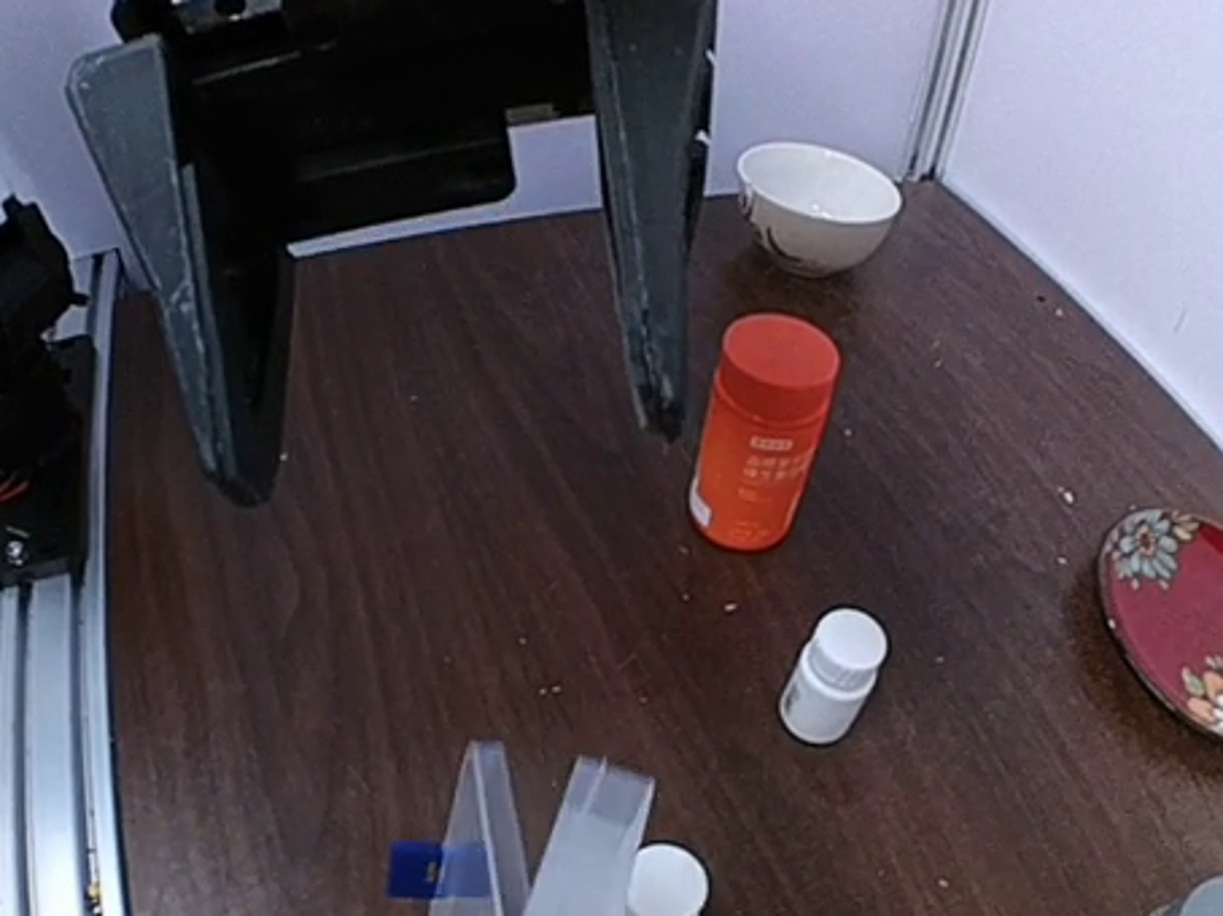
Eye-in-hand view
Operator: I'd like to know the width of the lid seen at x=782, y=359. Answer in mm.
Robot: About 49 millimetres, judging by the image.
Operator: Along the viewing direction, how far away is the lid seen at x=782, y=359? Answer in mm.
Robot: Somewhere near 371 millimetres.
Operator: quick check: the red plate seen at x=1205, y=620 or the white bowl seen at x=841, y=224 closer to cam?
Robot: The red plate sits closer.
